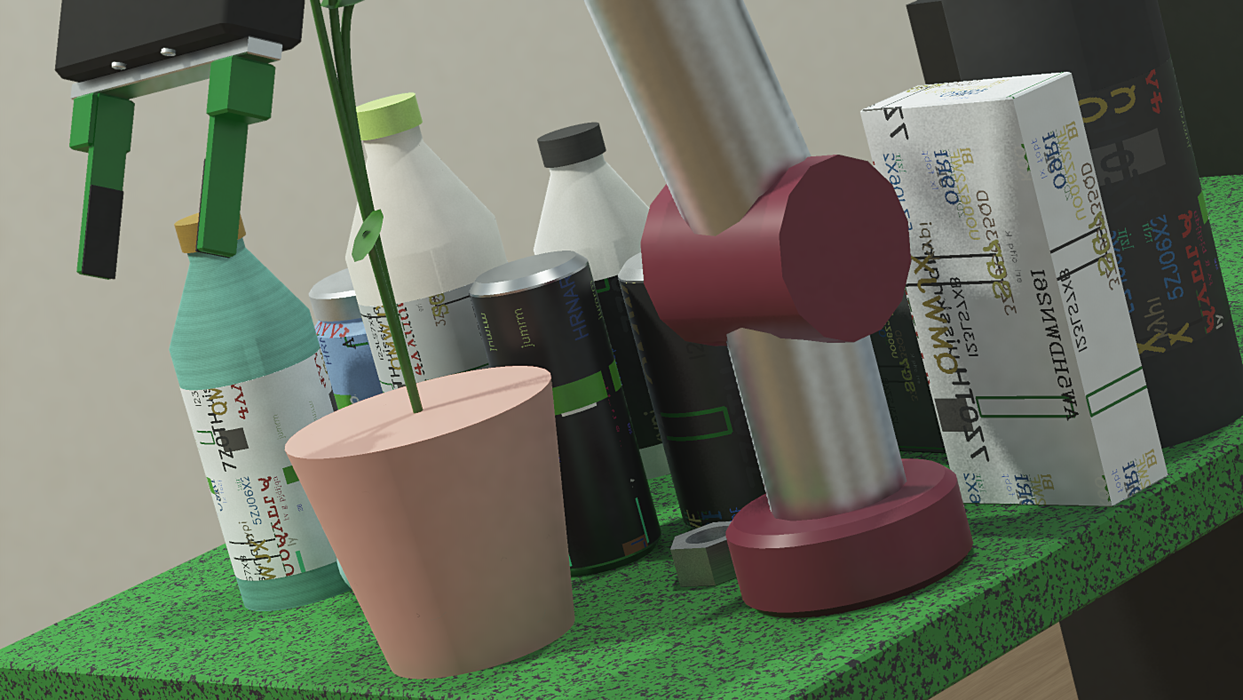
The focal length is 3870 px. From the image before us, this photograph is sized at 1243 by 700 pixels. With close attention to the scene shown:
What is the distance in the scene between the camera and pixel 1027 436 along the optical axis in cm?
158.6

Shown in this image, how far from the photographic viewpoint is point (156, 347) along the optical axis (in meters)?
4.62

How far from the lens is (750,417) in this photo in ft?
5.04

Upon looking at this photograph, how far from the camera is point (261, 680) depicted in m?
1.65

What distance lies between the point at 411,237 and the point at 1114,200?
0.31 metres

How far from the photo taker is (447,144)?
481.7cm

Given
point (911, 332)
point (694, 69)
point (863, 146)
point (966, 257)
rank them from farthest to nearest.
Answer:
point (863, 146) → point (911, 332) → point (966, 257) → point (694, 69)

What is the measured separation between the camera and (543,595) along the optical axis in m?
1.58

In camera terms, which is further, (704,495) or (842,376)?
(704,495)

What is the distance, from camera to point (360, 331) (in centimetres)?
179.6

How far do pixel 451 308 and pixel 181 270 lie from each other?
9.710 ft

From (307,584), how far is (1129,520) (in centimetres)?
39.4

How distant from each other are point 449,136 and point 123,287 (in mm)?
476

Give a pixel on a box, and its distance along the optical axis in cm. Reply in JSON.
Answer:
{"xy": [1017, 292], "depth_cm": 156.2}

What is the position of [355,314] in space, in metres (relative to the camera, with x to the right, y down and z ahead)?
(-0.123, -0.016, 1.797)

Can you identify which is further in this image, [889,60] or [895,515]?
[889,60]

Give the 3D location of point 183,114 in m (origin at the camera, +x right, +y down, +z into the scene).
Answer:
(-0.524, -0.282, 4.629)

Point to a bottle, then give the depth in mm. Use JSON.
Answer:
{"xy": [249, 417], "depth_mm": 1732}

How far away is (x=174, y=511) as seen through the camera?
15.246 ft
